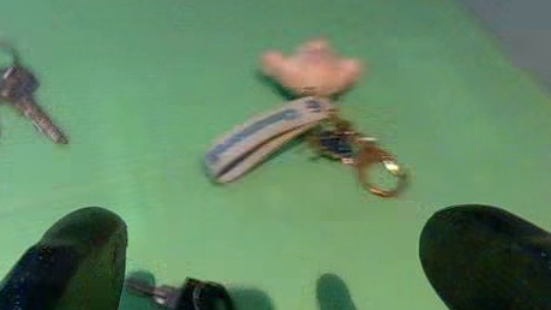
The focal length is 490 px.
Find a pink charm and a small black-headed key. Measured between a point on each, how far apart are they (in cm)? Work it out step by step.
Pink charm: pixel (313, 70), depth ≈ 23.5 cm
Small black-headed key: pixel (202, 309), depth ≈ 17.8 cm
Difference across the image ≈ 11.4 cm
Depth difference = 23.5 - 17.8 = 5.7 cm
Distance = √(difference across the image² + depth difference²) = √(11.4² + 5.7²) = 12.7 cm
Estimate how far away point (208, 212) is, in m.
0.20
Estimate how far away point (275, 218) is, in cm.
20.8
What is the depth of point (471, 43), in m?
0.31
